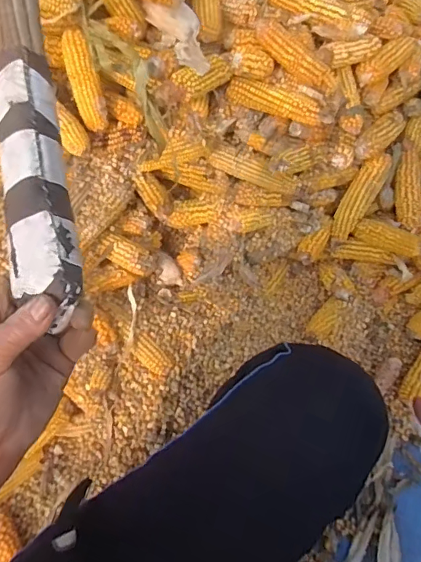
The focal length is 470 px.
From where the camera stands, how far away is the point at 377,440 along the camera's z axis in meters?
0.501

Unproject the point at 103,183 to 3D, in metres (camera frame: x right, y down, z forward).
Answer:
(-0.194, -0.176, 0.825)

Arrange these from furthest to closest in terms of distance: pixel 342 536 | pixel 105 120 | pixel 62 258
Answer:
pixel 342 536, pixel 105 120, pixel 62 258

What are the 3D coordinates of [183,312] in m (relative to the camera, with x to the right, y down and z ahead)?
(-0.054, 0.057, 0.908)

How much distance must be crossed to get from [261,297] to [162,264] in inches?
8.34

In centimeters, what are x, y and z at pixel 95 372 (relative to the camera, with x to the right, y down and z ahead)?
(-20.6, 16.0, 85.0)

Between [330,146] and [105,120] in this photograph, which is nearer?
[105,120]

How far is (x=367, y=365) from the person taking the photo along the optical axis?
0.977m

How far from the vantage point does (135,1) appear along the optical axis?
746 millimetres

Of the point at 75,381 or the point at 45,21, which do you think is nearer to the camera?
the point at 45,21

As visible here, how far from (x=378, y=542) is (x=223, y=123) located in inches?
29.68

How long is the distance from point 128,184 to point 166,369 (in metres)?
0.342

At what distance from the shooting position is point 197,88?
0.744 metres

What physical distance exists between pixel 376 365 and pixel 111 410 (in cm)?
52.2

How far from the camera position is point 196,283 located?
3.163 feet

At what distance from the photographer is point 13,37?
0.348 metres

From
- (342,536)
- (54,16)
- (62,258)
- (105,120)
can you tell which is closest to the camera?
(62,258)

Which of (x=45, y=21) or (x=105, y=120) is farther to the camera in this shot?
(x=105, y=120)

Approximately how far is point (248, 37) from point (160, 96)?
0.226 meters

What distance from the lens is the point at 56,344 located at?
1.078ft

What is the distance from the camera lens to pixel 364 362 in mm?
973

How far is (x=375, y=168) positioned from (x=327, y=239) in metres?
0.165

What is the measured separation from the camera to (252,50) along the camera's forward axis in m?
0.795
